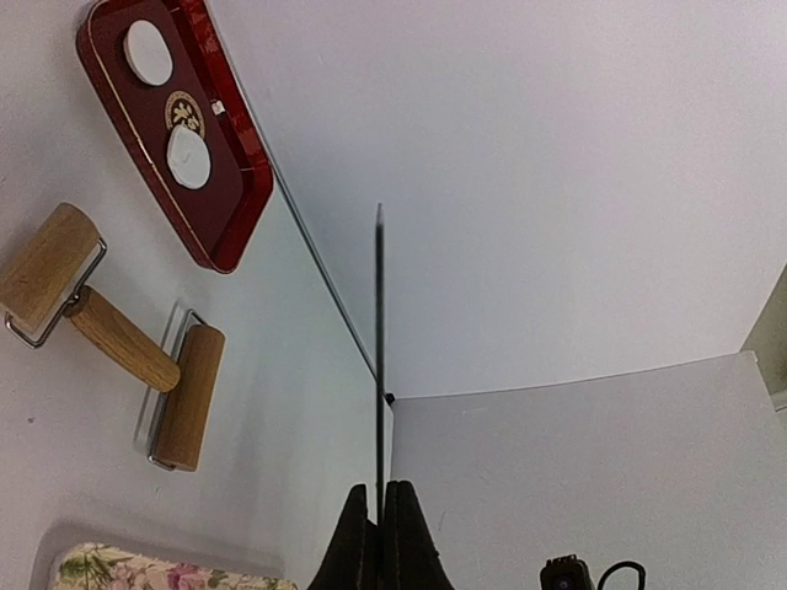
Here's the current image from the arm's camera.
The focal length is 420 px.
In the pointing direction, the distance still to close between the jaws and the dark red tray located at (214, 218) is 10.9 in.
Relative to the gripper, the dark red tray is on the left.
